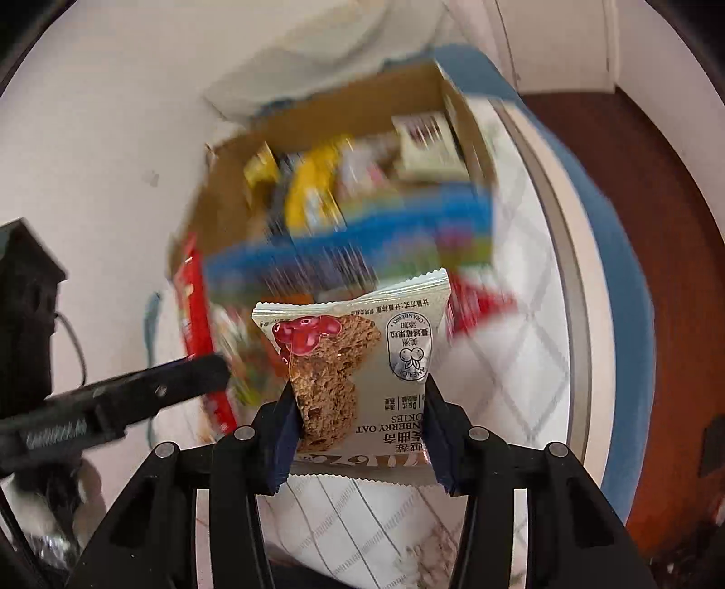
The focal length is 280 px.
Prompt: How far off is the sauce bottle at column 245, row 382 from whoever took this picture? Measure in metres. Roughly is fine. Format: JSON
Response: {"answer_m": null}

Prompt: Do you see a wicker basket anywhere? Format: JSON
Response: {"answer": false}

